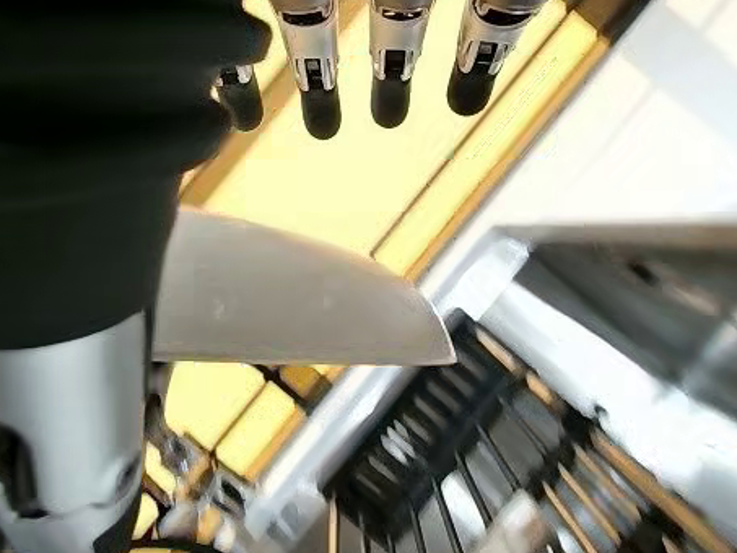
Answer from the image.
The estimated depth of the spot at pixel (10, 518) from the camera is 7 cm.
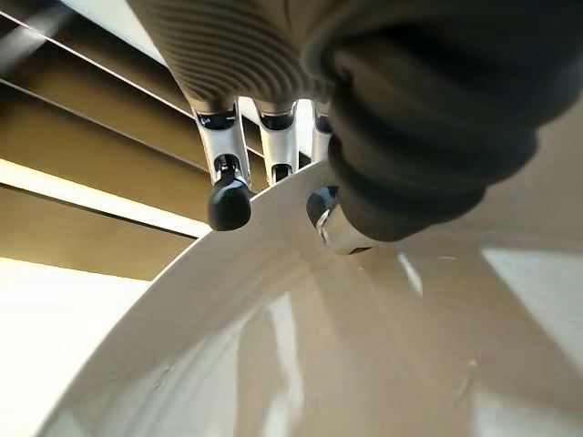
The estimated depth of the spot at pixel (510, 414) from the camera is 8 cm.
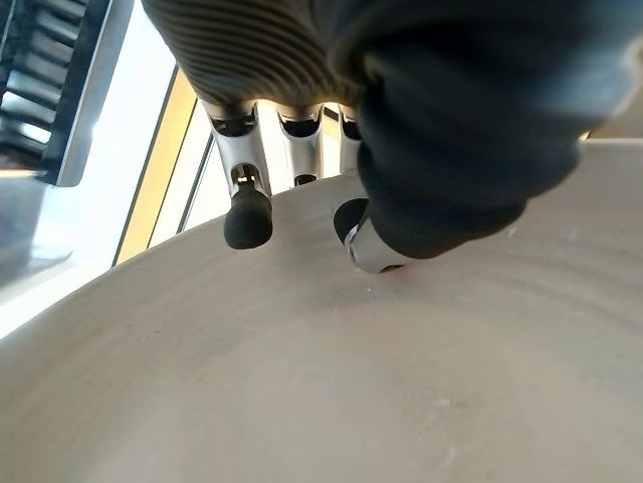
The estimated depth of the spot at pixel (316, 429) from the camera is 11 cm.
